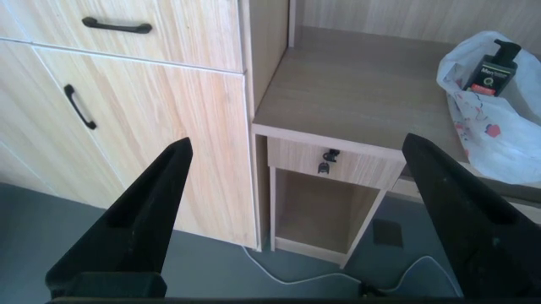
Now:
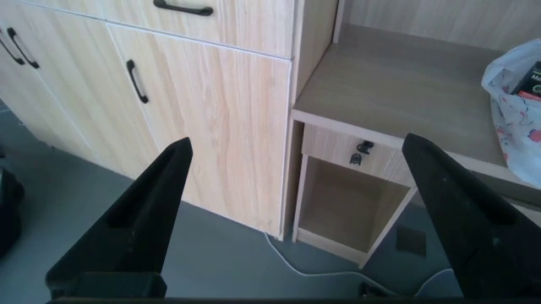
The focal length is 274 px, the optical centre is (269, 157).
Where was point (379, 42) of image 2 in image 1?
[334, 43]
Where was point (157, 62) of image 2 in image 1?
[99, 85]
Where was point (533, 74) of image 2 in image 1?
[483, 67]
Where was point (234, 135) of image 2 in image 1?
[195, 154]
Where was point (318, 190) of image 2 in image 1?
[291, 195]
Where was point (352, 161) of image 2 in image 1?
[320, 170]
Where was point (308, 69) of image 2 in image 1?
[264, 79]
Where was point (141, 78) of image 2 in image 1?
[84, 103]
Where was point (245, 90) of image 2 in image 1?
[200, 108]
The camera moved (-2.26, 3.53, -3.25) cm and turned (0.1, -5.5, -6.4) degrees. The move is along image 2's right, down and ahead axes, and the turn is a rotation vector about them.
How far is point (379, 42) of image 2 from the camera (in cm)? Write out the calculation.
In image 1: (334, 43)
Lens distortion: small
With the camera's turn undone = (334, 43) rotated by (-0.1, 5.5, 6.4) degrees = (375, 50)
Disparity in y = 50 - 42 = 8 px, too small to triangulate
Depth ≈ 74.9 cm
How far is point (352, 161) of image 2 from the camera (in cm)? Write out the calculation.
In image 1: (320, 170)
Lens distortion: small
With the camera's turn undone = (320, 170) rotated by (-0.1, 5.5, 6.4) degrees = (346, 178)
Disparity in y = 178 - 161 = 17 px
Pixels from centre = 178 - 157 = 21 px
Depth = (focal length * move down - pixels from centre * move ahead) / disparity = (274 * 3.53 - 21 * (-3.25)) / 17 = (967.22 - (-68.25)) / 17 = 1035.47 / 17 = 60.9 cm
